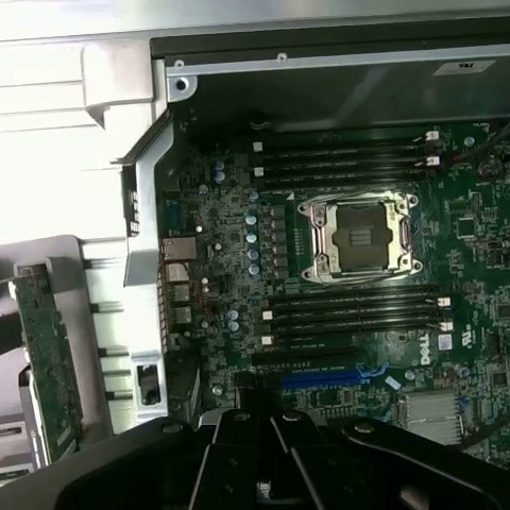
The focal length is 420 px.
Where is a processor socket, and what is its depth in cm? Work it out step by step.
Pixel: (362, 239)
Opposite edges: (312, 241), (410, 234)
Apparent size = √((410 − 312)² + (241 − 234)²) = 98 px
True size ≈ 8.3 cm
Depth = focal length × true size / apparent size = 420 × 8.3 / 98 = 35.6 cm
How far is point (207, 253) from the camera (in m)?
0.354
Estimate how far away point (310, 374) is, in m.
0.355
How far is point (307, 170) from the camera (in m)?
0.351
